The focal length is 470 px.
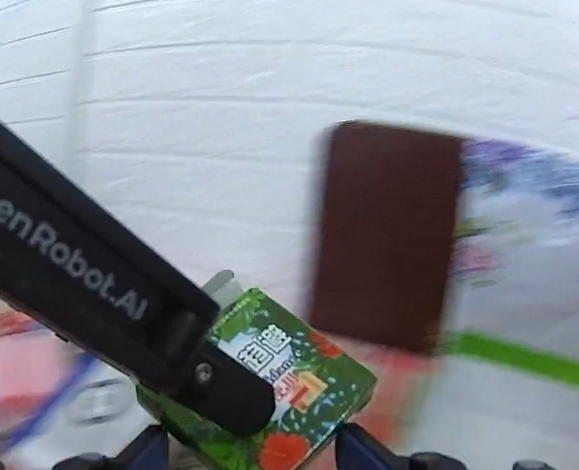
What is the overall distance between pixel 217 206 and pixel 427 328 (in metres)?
0.298

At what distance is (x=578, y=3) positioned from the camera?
1.443 feet

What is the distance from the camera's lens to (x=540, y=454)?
0.314 metres

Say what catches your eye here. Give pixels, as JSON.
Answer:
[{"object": "white-and-blue box", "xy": [66, 393]}]

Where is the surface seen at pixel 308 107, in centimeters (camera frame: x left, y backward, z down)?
(-2.4, -55.2, -15.3)

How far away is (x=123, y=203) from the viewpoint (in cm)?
64.3

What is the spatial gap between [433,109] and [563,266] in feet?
0.735

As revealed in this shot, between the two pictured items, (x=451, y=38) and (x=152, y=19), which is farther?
(x=152, y=19)

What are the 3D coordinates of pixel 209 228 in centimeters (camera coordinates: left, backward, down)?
(10.3, -60.8, -0.9)

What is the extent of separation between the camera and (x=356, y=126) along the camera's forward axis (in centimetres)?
52.8

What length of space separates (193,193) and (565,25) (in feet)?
1.688

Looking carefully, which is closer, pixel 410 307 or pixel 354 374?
pixel 354 374

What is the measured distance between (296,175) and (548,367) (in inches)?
13.79

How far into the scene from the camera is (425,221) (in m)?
0.507

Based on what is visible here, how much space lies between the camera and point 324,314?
1.827ft

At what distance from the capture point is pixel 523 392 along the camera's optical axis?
35.9cm

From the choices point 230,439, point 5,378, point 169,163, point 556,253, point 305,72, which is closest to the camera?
point 230,439

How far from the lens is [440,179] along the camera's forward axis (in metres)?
0.498
